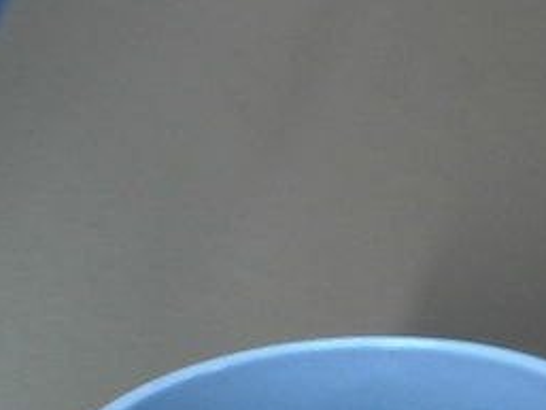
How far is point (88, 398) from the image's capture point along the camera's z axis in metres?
0.234

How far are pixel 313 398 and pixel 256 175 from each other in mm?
76

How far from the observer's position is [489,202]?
236 millimetres

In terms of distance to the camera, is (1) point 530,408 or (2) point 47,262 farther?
(2) point 47,262

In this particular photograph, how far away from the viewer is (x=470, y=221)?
0.236 metres

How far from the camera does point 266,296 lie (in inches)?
9.26

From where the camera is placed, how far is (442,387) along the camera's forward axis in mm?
174

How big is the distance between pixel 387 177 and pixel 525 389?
0.075 m

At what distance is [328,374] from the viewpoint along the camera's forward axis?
171 millimetres

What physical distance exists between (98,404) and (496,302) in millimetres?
98

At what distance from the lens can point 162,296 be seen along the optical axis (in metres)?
0.235

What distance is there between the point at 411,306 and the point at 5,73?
112 mm

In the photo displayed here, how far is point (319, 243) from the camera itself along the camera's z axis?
23.5 centimetres

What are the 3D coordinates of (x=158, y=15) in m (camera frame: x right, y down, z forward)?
(-0.027, -0.045, 0.236)

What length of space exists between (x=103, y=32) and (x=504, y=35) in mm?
96

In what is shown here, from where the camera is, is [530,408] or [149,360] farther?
[149,360]

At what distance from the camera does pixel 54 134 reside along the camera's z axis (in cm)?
23.6

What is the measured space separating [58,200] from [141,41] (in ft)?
0.140

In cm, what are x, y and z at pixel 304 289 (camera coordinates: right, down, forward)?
(0.8, 2.0, 23.5)

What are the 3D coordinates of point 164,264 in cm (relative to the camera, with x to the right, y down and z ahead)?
(-2.6, 1.4, 23.5)
